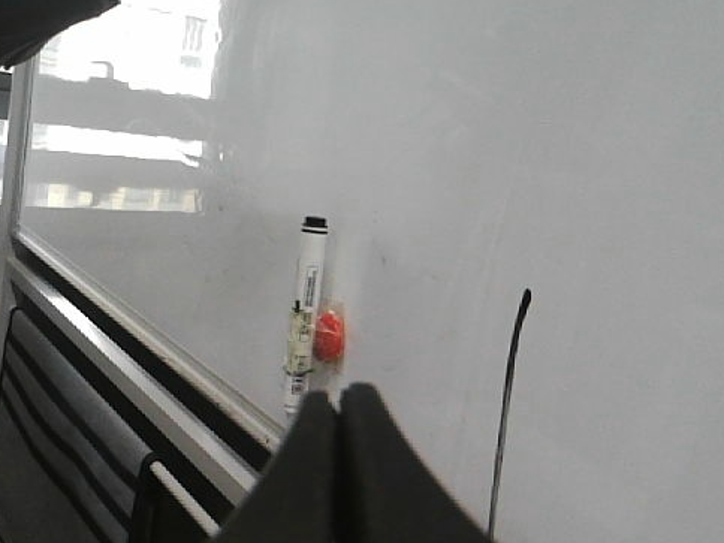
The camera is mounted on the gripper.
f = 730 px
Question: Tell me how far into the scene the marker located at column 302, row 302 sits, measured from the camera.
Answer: approx. 420 millimeters

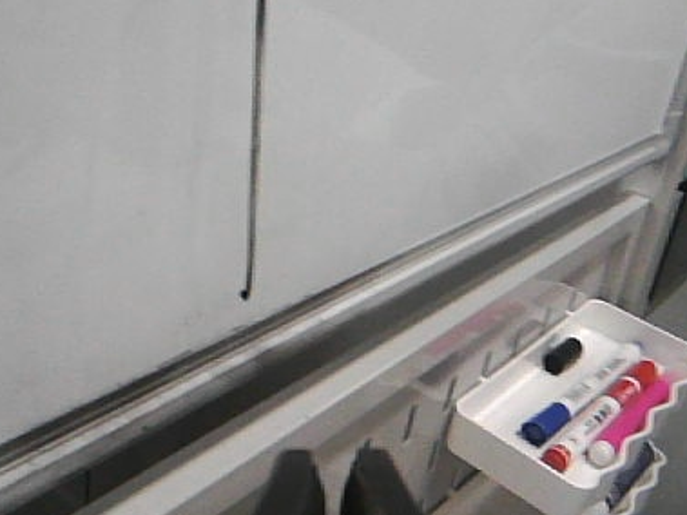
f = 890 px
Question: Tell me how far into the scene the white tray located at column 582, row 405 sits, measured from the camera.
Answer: approx. 541 millimeters

